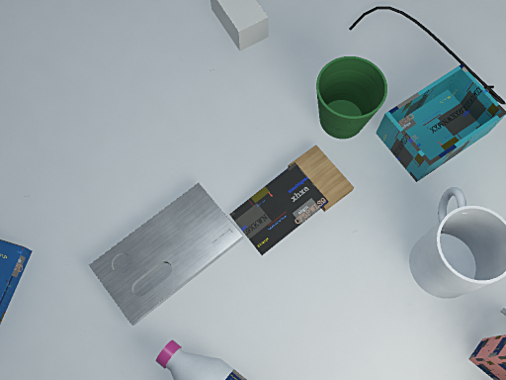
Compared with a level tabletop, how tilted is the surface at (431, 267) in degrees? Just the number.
90
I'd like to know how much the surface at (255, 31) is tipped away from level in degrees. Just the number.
90
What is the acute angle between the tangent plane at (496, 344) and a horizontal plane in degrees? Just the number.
90
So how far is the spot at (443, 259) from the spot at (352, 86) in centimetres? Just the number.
27
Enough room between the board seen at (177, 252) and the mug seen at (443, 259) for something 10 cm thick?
yes
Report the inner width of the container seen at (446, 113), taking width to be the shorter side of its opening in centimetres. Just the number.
8
